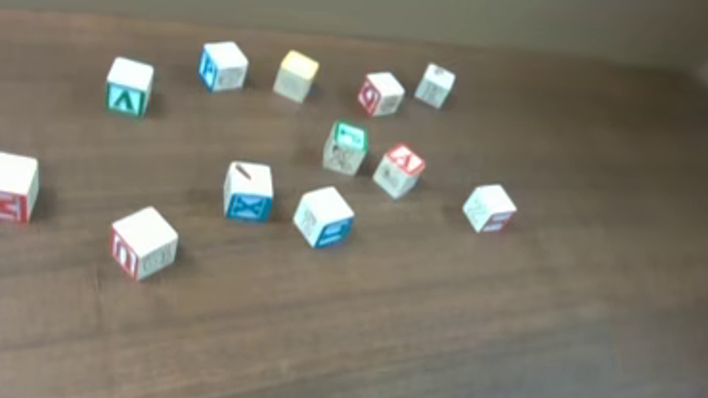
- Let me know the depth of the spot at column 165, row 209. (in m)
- Around 0.448 meters
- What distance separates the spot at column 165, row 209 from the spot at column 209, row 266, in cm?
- Around 5.7 centimeters
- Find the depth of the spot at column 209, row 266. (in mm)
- Around 428 millimeters
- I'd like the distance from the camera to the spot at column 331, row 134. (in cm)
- Around 53.1 centimeters
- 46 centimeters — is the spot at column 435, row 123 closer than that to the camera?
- Nope
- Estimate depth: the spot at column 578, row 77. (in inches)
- Around 32.9 inches
